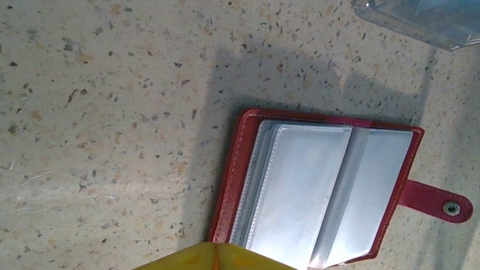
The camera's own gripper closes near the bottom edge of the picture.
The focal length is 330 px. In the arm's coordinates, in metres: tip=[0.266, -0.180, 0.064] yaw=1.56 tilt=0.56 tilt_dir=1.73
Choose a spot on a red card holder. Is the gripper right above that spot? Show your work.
Red card holder: at (451, 207)
Going straight down, the gripper lands at: (147, 180)
Error right in the image ≈ 0.211 m
Error up in the image ≈ -0.067 m
Image right, in the arm's axes = (cos(yaw), sin(yaw)) = (cos(1.56), sin(1.56)) = (0.011, 1.000)
Image up, in the arm's axes = (-sin(yaw), cos(yaw)) = (-1.000, 0.011)
Move = error right · image right + error up · image up = 0.211 · (0.011, 1.000) + (-0.067) · (-1.000, 0.011) = (0.069, 0.210) m
Target = tip + move = (0.266, -0.180) + (0.069, 0.210) = (0.335, 0.030) m
Distance to move = √(0.069² + 0.210²) = 0.221 m
Lined up (within 0.02 m)? 0.221 ≥ 0.02, so no
